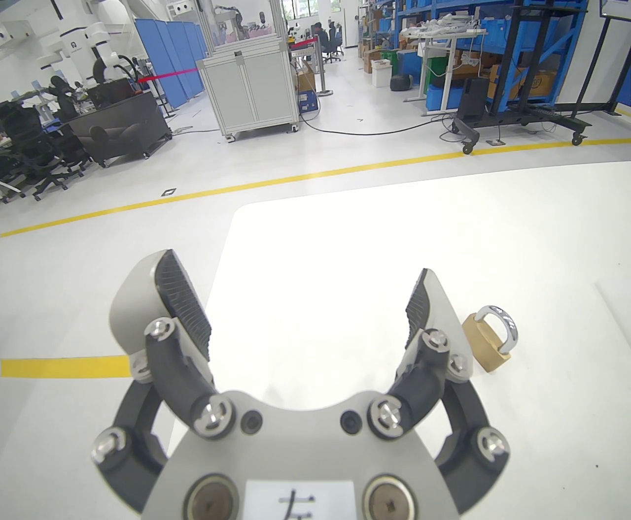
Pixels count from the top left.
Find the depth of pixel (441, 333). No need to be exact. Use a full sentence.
The z-distance from the camera to pixel (441, 333) is 0.08 meters.
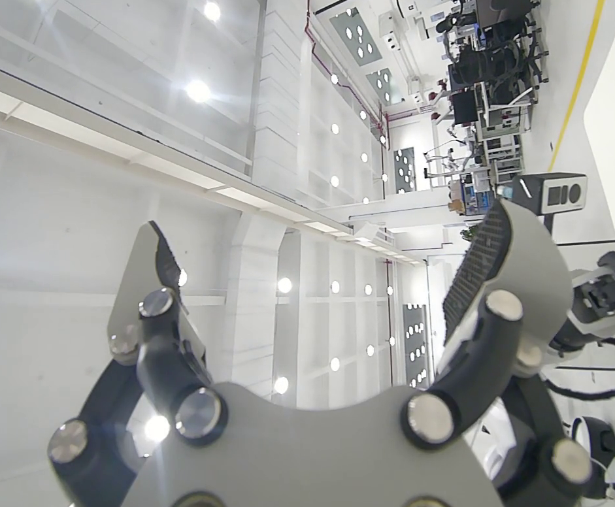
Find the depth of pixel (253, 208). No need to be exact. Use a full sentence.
The z-distance from the camera to pixel (253, 208) is 4.15 meters.
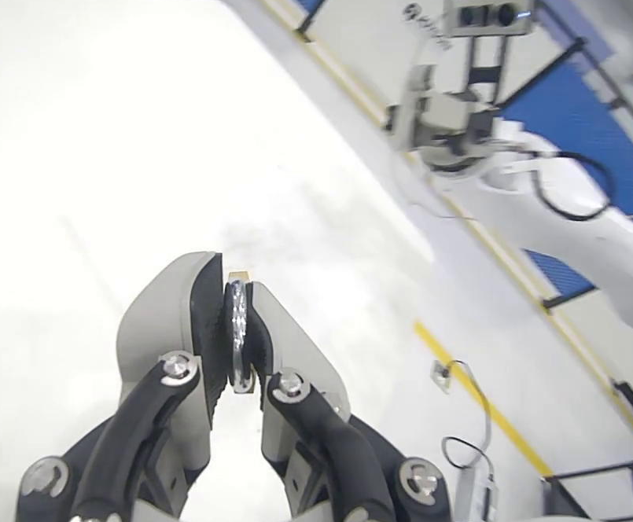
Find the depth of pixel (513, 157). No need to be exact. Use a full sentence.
The z-distance from the camera to pixel (513, 157) is 0.42 meters.
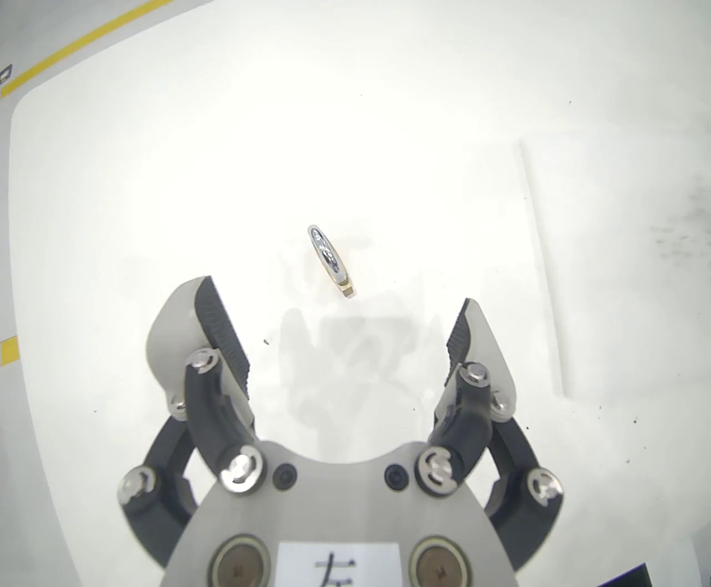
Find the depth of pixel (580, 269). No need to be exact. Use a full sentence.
The z-distance from the camera to pixel (580, 269) is 0.19 meters.
